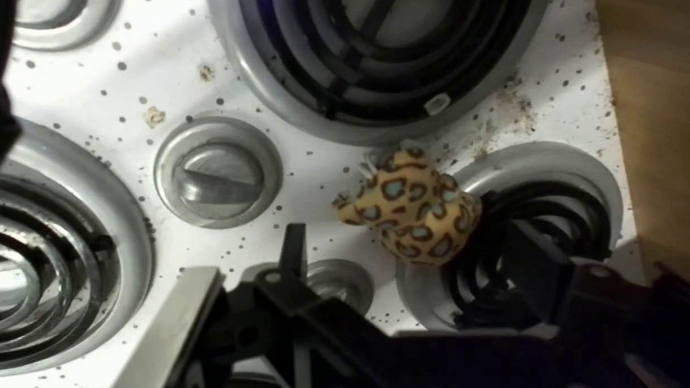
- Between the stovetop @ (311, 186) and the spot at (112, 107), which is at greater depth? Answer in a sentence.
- Of the stovetop @ (311, 186) and the spot at (112, 107), the one with the larger depth is the stovetop @ (311, 186).
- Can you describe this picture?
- A robot gripper is above a speckled white electric stove with coil burners and silver knobs, where a bundled leopard-print item lies beside one of the burners.
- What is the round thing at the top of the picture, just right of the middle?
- A coil stove burner
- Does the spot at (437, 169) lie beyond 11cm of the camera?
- Yes.
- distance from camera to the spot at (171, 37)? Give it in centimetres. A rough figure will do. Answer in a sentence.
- The distance between the camera and the spot at (171, 37) comes out to 15cm.
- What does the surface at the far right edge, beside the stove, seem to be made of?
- Wood or a wood-look material
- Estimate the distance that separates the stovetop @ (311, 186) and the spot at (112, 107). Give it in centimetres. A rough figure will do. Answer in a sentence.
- The stovetop @ (311, 186) and the spot at (112, 107) sit about 9cm from each other.
